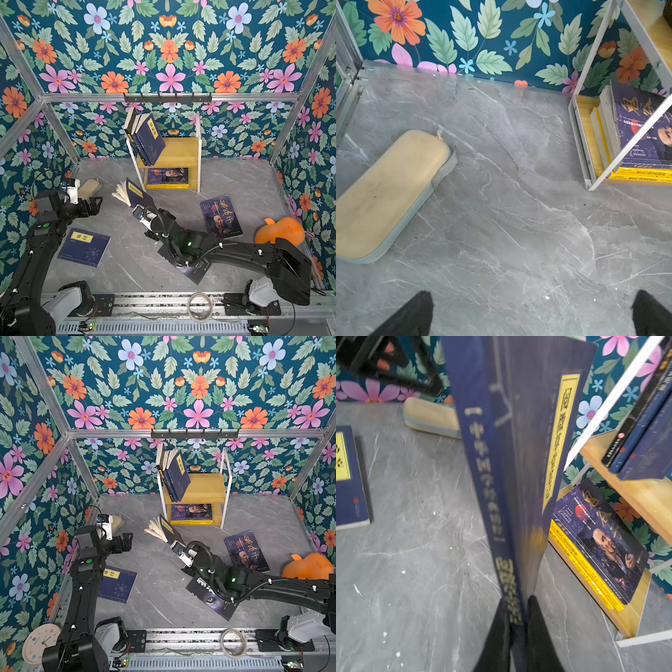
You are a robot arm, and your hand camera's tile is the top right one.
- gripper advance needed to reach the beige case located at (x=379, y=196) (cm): 15.3
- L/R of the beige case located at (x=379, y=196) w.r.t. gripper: left
